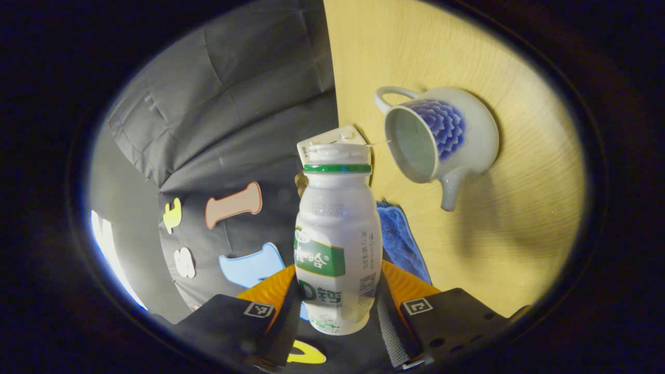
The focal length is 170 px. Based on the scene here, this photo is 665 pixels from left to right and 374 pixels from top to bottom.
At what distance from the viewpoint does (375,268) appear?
9.5cm

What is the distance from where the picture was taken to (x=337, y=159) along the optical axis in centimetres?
8.5

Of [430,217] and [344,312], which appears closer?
[344,312]

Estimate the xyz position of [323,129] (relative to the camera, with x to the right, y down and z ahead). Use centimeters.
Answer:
(-3.2, -29.9, 67.5)

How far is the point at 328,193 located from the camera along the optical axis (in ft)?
0.287

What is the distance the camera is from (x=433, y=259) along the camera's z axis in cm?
26.1

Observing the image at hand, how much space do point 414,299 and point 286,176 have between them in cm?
60.3

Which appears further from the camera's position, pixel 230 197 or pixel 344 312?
pixel 230 197

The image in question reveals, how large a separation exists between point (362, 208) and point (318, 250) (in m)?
0.036

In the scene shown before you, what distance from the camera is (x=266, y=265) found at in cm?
51.0

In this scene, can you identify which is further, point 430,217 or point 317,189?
point 430,217

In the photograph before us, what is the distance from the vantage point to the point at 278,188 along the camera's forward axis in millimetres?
600

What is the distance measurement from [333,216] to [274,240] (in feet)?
1.753

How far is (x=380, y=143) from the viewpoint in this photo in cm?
33.7

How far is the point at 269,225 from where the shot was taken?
55.9 centimetres

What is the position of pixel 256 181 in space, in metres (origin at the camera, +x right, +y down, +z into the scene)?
(-0.300, -0.041, 0.623)
